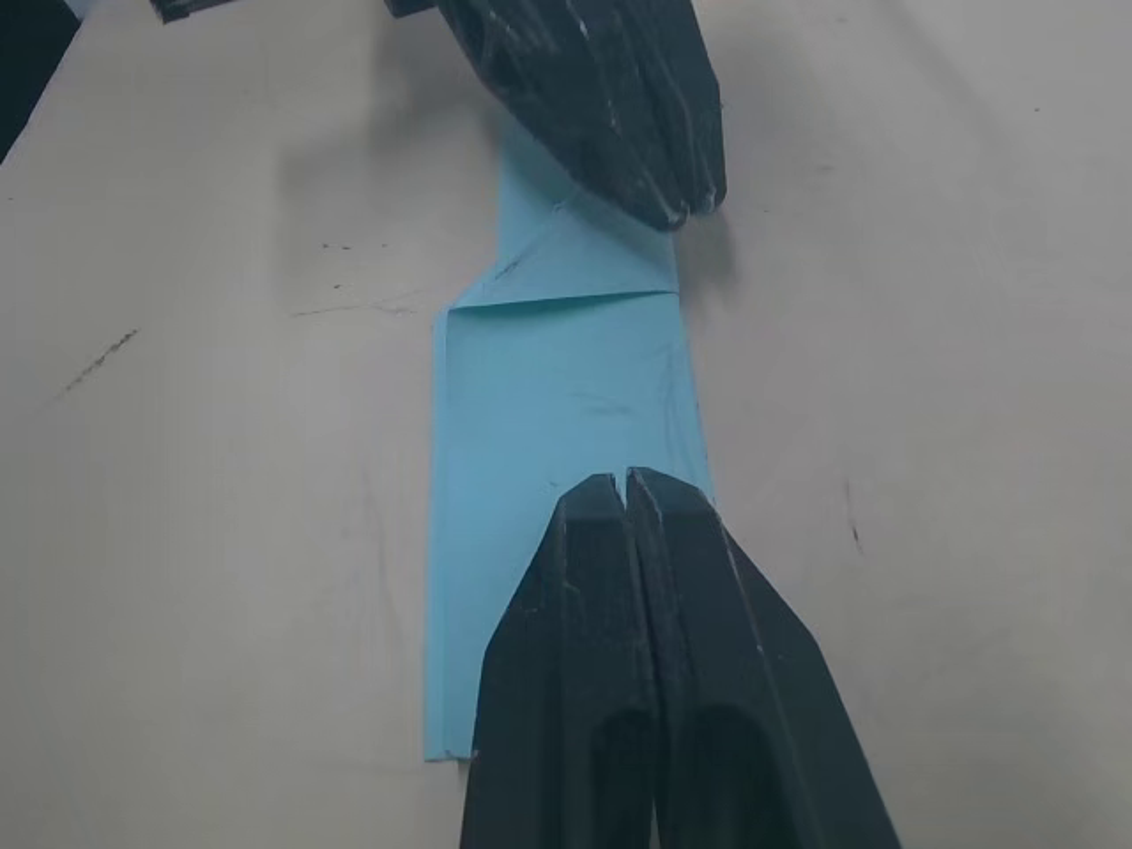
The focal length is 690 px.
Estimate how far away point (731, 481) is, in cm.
10.3
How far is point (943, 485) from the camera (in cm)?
10.0
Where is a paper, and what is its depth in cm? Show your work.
Position in the image: (563, 363)
Endpoints: (434, 442), (704, 450)
Span in the image = √((704 − 434)² + (450 − 442)²) = 270 px
Physical span ≈ 4.2 cm
Distance from the camera = focal length × physical span ÷ span in the image = 690 × 4.2 ÷ 270 = 10.7 cm
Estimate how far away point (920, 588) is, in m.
0.093
